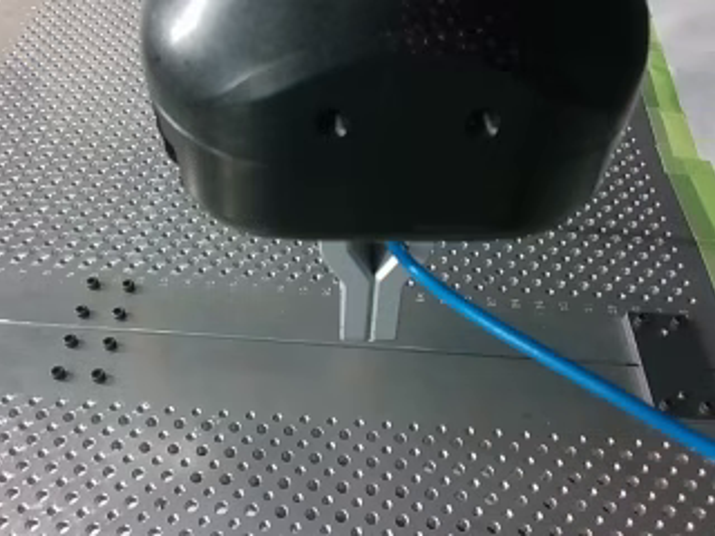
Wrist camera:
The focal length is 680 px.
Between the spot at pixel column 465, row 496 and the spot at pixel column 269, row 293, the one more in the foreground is the spot at pixel column 465, row 496.
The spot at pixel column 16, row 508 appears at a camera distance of 0.432 m.
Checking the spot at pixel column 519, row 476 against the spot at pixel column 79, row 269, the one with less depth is the spot at pixel column 519, row 476.
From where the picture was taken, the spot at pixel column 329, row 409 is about 0.499 m away.
